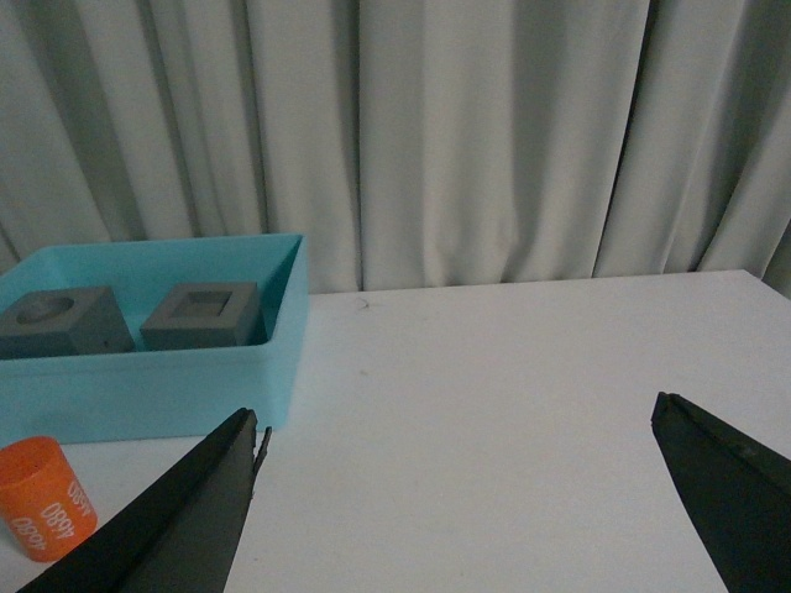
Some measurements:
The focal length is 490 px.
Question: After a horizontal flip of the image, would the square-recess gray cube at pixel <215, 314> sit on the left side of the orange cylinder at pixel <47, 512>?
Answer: Yes.

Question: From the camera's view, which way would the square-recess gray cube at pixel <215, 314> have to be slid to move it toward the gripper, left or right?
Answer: Right.

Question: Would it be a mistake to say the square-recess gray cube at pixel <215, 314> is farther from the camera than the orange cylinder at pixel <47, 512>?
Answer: No.

